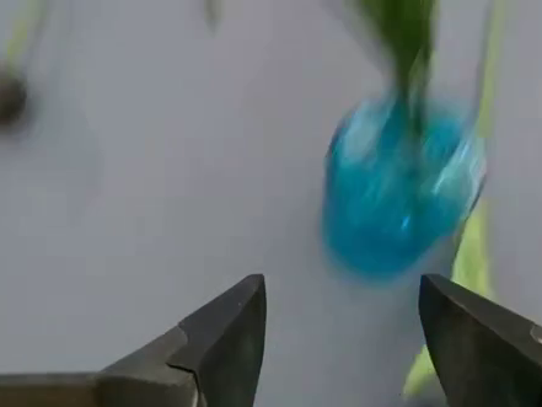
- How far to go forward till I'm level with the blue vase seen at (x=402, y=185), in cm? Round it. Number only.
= 5
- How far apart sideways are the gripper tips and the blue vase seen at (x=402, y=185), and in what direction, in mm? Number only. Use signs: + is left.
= -27
